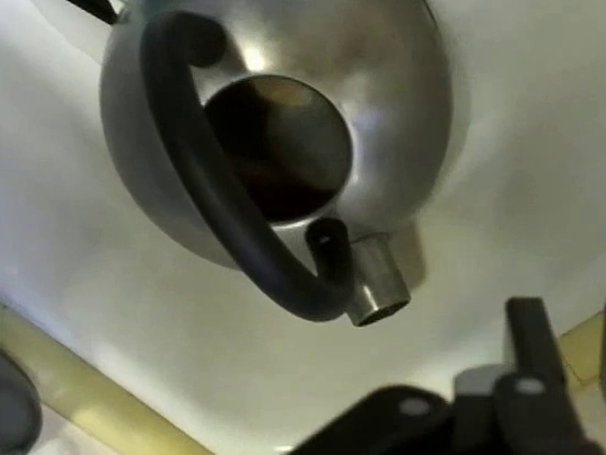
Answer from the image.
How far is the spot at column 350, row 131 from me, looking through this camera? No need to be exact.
About 16 inches

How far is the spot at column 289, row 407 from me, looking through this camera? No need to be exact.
About 19 inches

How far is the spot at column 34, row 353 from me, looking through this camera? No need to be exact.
About 17 inches

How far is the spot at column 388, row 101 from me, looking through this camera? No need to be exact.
About 16 inches

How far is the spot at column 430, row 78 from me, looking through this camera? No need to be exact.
About 17 inches

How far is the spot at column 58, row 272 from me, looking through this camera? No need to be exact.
About 17 inches

